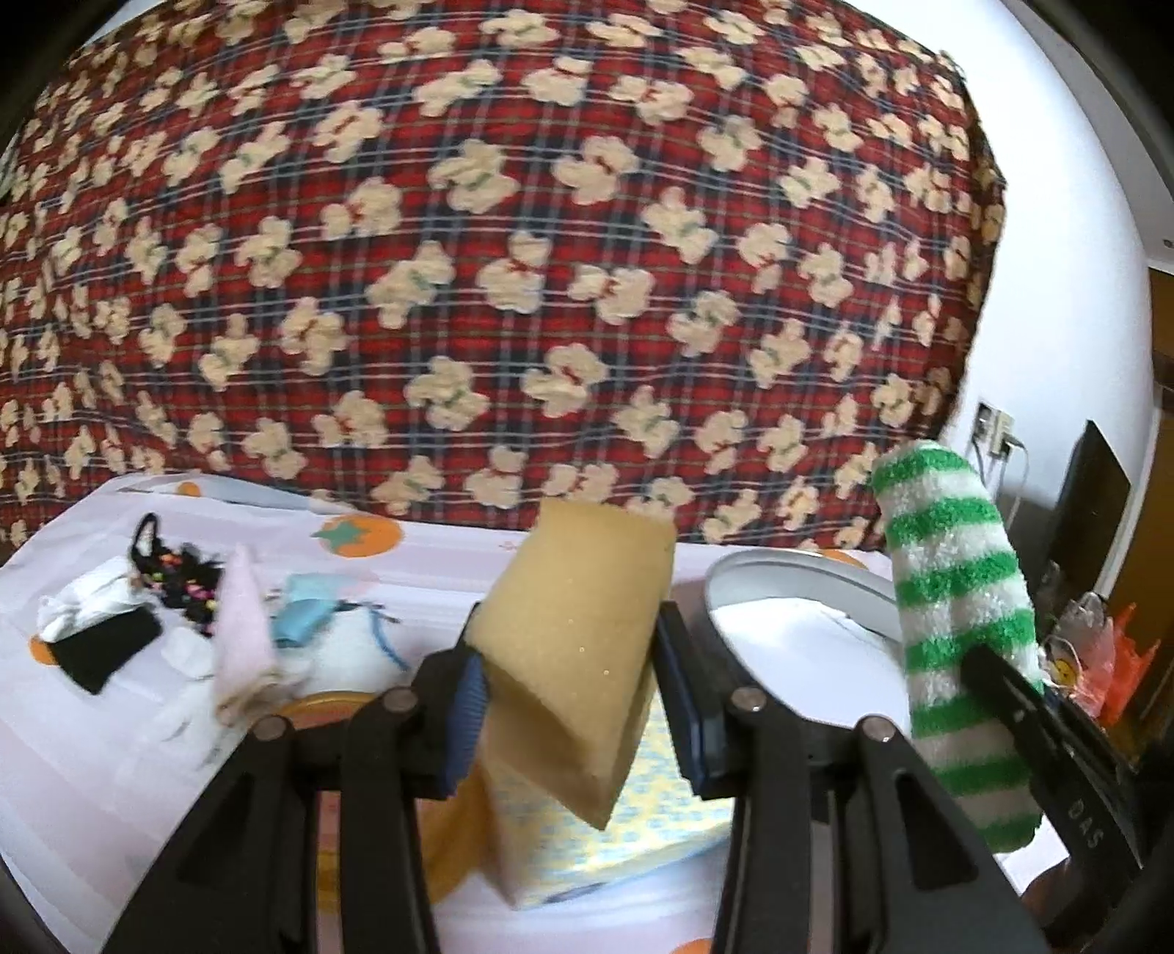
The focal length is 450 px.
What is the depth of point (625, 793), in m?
0.158
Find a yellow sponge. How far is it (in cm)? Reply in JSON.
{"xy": [560, 630], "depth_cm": 10.2}
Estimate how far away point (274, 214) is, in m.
0.286
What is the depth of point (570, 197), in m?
0.336
